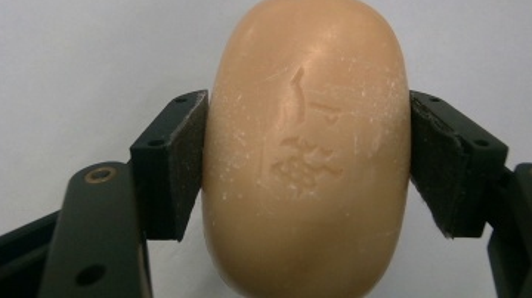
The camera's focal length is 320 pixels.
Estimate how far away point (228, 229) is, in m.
0.080
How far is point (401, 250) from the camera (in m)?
0.147
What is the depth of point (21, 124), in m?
0.158
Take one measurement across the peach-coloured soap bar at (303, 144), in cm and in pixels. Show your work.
Physical size ≈ 5.6 cm
Edges: (206, 141), (408, 149)
Size in pixels = √((408 - 206)² + (149 - 141)²) = 202 px
